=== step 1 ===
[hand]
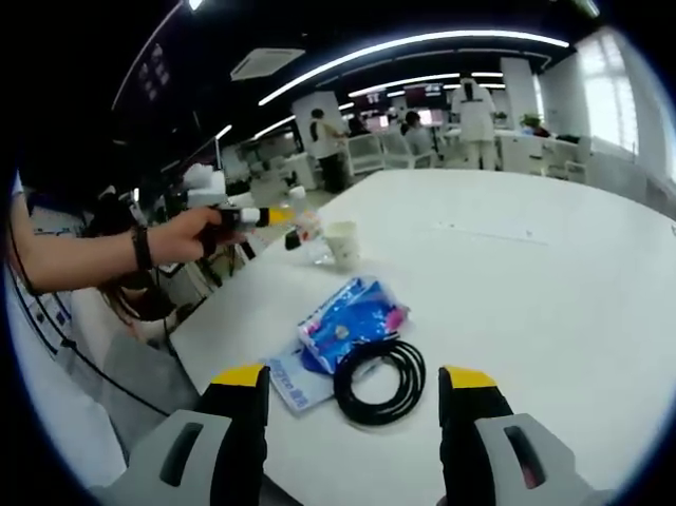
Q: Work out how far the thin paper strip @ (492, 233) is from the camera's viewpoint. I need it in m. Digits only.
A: 0.44
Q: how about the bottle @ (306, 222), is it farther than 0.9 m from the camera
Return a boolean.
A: false
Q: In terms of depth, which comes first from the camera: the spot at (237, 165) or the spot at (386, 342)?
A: spot at (386, 342)
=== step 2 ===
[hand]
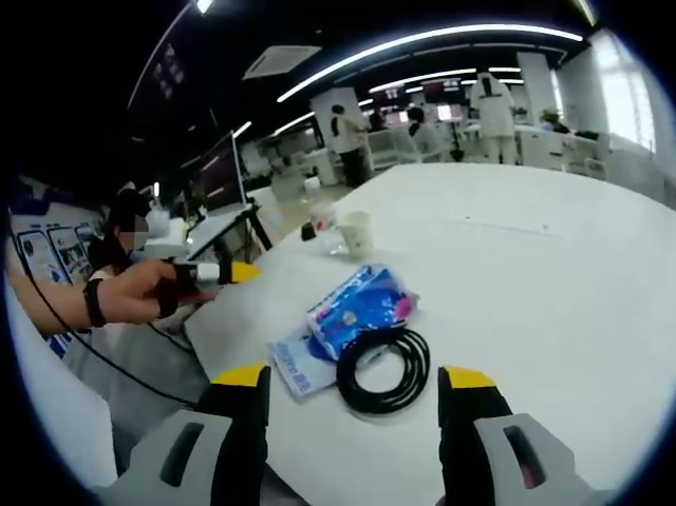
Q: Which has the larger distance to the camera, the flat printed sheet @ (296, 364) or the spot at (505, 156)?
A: spot at (505, 156)
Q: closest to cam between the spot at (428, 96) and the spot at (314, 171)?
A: spot at (428, 96)
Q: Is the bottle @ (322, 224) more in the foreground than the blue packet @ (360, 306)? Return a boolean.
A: false
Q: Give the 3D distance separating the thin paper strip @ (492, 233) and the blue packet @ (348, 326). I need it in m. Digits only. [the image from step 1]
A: 0.39
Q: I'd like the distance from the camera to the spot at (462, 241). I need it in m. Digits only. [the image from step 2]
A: 0.41
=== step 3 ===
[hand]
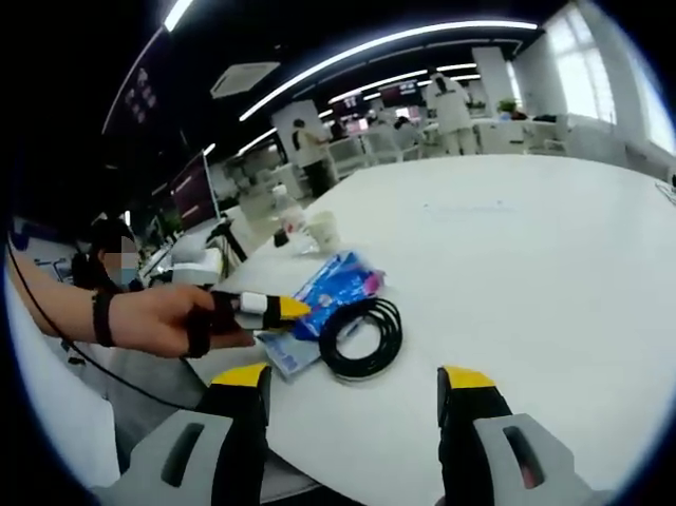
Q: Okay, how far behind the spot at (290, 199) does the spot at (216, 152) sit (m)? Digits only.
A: 3.84
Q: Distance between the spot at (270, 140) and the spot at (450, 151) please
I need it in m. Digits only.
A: 4.16
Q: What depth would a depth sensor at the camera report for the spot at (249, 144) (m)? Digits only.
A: 4.50
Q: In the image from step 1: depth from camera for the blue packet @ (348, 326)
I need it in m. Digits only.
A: 0.30
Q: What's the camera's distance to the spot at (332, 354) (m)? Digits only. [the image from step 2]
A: 0.27
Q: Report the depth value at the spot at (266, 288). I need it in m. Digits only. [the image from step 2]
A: 0.49
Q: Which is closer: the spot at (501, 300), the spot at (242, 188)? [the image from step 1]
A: spot at (501, 300)
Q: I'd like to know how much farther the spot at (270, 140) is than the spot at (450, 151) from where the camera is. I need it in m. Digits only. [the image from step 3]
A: 2.14
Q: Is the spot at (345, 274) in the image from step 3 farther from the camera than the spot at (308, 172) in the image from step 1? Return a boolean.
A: false
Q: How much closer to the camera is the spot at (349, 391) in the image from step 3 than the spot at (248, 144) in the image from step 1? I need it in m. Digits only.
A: 4.26
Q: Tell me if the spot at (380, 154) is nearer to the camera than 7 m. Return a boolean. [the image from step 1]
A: true
